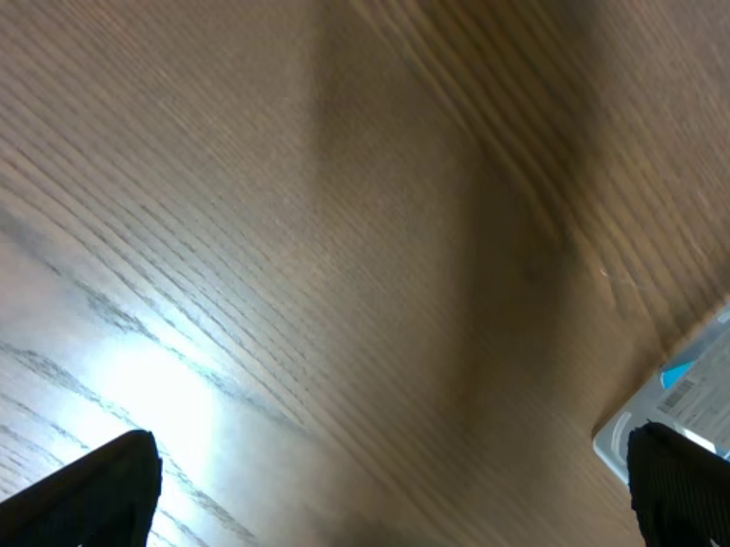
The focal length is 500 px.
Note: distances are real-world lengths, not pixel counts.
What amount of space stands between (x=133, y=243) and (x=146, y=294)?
0.084 ft

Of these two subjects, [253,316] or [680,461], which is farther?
[253,316]

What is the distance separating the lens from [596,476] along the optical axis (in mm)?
324

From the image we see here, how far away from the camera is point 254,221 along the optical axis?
260 millimetres

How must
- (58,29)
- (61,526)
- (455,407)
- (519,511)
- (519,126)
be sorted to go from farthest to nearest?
(519,511) → (455,407) → (519,126) → (58,29) → (61,526)

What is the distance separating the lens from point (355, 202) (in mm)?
266

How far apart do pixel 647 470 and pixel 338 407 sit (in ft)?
0.70

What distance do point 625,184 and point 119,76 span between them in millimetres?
281

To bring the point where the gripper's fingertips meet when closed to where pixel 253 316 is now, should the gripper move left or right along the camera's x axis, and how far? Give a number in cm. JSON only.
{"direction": "left", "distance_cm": 6.6}

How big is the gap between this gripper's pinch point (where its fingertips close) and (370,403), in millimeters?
197

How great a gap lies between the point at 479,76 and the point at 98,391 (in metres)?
0.26

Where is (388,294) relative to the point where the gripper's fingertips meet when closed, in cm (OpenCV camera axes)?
(0.6, -2.2, 18.3)

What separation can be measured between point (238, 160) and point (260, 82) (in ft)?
0.13

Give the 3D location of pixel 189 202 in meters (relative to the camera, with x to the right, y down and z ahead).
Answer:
(-0.086, -0.035, 0.253)

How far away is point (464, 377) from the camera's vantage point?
0.967 ft

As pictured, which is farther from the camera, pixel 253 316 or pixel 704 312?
pixel 704 312

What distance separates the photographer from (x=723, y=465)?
0.07 m

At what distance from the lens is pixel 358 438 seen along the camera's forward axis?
29.0 centimetres

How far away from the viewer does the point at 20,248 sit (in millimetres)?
245

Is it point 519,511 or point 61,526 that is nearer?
point 61,526

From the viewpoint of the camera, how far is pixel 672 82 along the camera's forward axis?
28.4cm

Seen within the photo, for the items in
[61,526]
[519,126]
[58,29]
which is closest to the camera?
[61,526]

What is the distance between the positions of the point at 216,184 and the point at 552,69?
194 millimetres

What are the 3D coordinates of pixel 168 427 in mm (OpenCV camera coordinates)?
(-104, 82, 271)

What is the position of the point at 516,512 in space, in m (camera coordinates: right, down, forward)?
(0.101, 0.159, 0.318)

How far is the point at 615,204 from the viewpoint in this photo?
0.955 ft

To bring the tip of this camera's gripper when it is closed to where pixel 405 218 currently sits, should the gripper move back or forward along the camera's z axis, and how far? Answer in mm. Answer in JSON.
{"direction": "forward", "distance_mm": 177}
